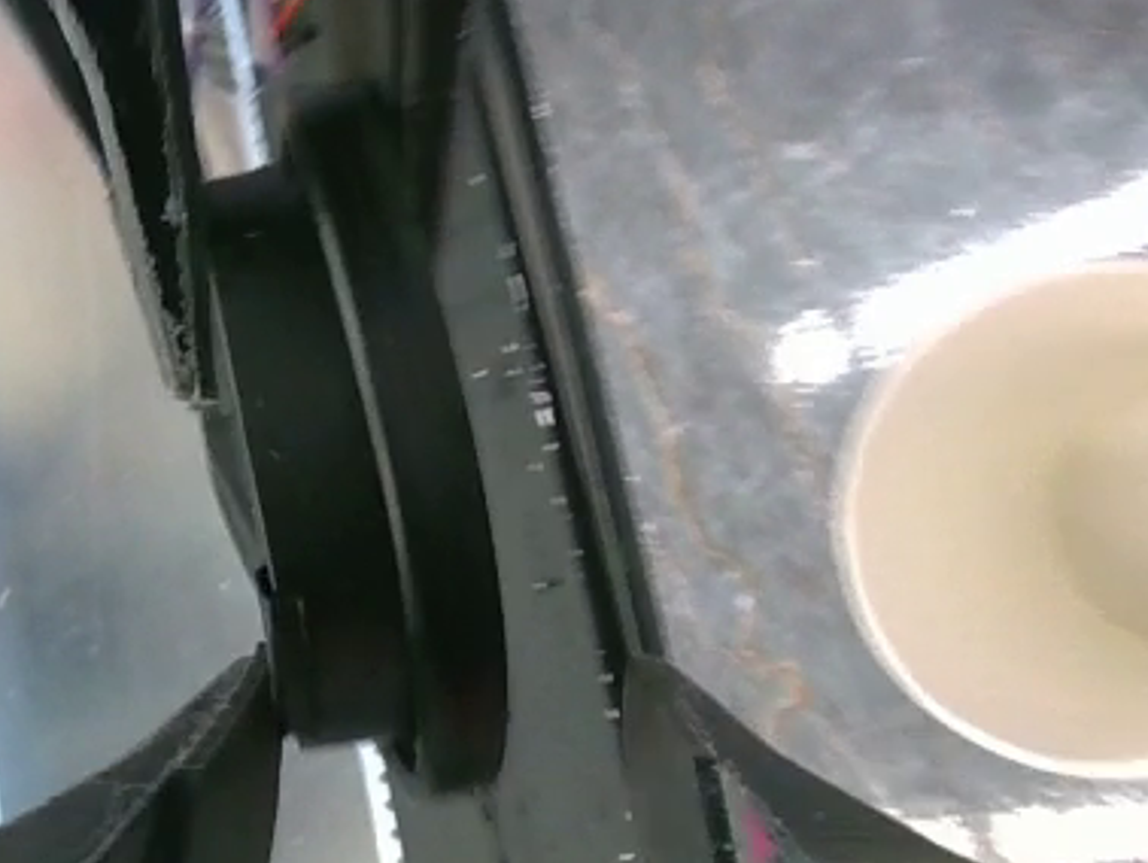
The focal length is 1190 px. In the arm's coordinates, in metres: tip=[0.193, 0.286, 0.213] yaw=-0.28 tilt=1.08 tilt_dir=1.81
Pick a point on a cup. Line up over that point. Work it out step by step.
Cup: at (1125, 524)
Spot straight below the gripper: (453, 685)
Offset right in the picture: about 0.028 m
Offset up in the picture: about 0.021 m
Picture right, in the arm's axes = (cos(yaw), sin(yaw)) = (cos(-0.28), sin(-0.28)) = (0.961, -0.276)
Picture up, in the arm's axes = (-sin(yaw), cos(yaw)) = (0.276, 0.961)
Move = offset right * picture right + offset up * picture up = 0.028 * (0.961, -0.276) + 0.021 * (0.276, 0.961) = (0.033, 0.012) m
Goal = tip + move = (0.193, 0.286) + (0.033, 0.012) = (0.226, 0.298) m
Distance to move = sqrt(0.033^2 + 0.012^2) = 0.035 m
Lined up already (within 0.02 m)? 0.035 >= 0.02, so no
